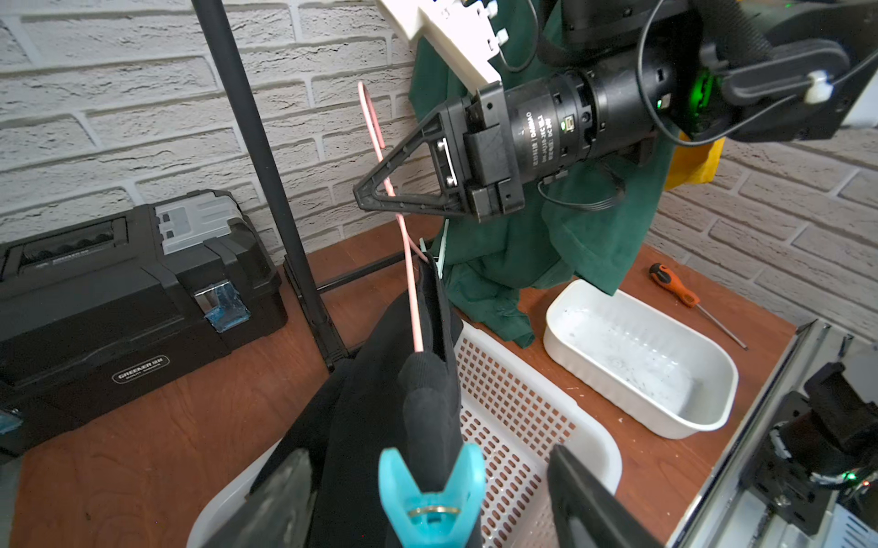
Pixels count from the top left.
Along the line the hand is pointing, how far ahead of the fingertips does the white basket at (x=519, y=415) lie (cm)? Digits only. 22.6
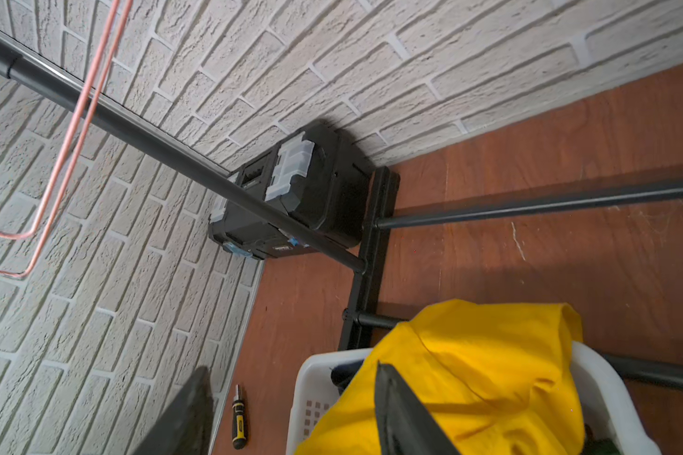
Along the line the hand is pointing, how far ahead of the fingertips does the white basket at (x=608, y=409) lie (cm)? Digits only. 7.3
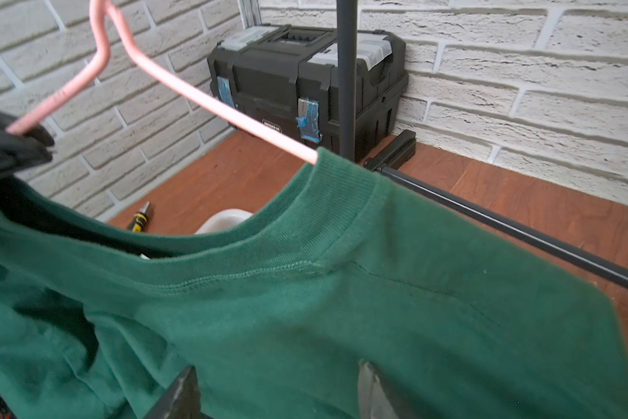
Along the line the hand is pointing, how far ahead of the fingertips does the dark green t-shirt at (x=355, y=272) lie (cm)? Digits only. 3.9
